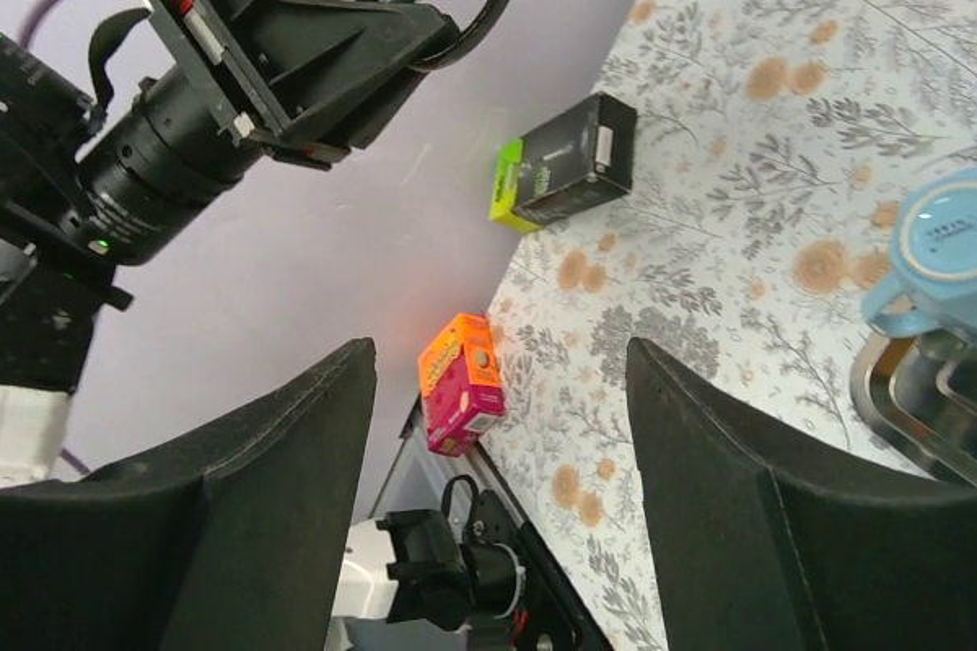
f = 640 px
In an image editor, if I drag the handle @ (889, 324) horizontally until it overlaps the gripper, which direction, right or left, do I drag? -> left
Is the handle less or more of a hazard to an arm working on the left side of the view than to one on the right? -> less
